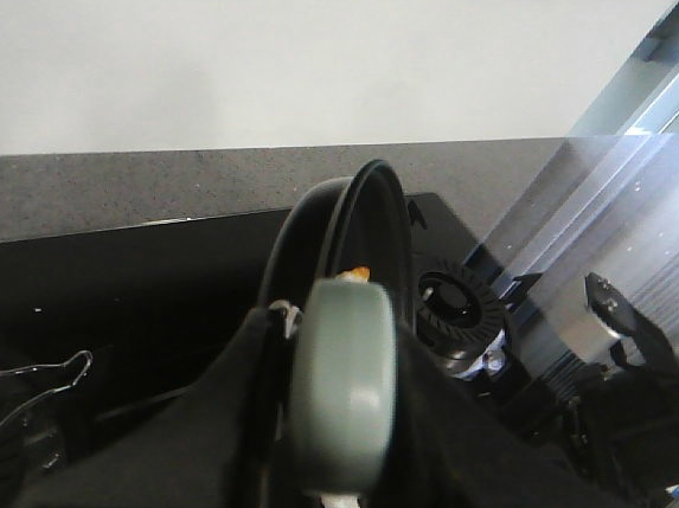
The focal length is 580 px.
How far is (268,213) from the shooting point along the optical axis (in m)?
0.605

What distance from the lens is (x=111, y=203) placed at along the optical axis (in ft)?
1.734

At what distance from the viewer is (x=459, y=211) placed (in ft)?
2.492

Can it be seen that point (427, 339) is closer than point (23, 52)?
No

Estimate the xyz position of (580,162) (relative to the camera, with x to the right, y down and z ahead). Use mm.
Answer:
(430, -164, 1042)

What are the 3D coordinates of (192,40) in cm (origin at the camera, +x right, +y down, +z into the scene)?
(-13.1, -19.0, 51.0)

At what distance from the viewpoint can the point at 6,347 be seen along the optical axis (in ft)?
1.200

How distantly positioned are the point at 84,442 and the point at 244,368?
0.324m

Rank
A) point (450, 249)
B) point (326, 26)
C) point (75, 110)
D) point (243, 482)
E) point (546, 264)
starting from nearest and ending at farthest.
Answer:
point (243, 482) < point (75, 110) < point (326, 26) < point (450, 249) < point (546, 264)

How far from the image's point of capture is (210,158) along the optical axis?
0.631 meters

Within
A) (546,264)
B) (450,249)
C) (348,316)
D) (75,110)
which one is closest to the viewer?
(348,316)

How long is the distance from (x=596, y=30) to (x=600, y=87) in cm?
17.2

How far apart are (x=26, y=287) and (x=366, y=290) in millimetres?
405

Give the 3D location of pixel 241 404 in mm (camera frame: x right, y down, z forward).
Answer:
(-14, 21, 84)

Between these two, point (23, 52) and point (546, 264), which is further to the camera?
point (546, 264)

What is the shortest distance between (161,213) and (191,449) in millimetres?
500

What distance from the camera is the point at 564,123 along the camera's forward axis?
40.87 inches

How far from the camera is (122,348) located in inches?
16.92

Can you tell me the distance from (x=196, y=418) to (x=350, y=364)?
25mm

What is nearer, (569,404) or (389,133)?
(569,404)

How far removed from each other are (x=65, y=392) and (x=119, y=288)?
0.143 m

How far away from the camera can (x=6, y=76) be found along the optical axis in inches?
17.68

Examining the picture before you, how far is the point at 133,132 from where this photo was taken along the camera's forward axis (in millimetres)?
561
